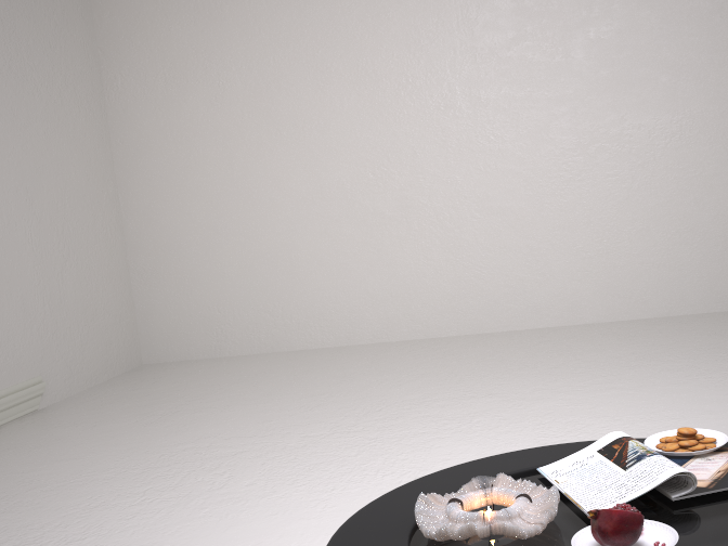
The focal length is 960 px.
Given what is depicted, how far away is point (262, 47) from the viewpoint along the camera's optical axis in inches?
259

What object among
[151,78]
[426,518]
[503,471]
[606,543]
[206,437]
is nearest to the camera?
[606,543]

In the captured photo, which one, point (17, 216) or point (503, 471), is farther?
point (17, 216)

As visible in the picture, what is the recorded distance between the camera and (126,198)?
22.8ft

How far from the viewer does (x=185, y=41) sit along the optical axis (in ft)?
22.0

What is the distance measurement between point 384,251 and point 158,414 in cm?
200

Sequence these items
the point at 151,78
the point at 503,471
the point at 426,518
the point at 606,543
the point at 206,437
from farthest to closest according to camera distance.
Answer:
the point at 151,78 > the point at 206,437 > the point at 503,471 > the point at 426,518 > the point at 606,543

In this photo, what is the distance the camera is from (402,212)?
6.49m

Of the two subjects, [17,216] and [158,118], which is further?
[158,118]

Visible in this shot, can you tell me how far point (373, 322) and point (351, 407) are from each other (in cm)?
190

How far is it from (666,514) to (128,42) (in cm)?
599

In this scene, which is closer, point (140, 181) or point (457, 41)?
point (457, 41)

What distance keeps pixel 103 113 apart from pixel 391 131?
2.03m

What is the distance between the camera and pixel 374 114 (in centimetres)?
646

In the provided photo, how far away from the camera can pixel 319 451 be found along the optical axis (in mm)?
4031

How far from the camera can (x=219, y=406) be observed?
521 cm

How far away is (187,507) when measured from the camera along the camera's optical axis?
3.52 meters

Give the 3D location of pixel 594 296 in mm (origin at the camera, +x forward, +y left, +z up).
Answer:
(6241, -1521, -155)

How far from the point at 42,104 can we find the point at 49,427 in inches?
81.8

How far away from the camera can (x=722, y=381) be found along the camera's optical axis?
4.23 m

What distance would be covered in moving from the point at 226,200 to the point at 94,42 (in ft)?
4.68

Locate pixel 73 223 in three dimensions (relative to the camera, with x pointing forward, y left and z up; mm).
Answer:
(6363, 1847, 317)

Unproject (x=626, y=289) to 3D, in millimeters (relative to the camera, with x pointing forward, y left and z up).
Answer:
(6185, -1726, -112)
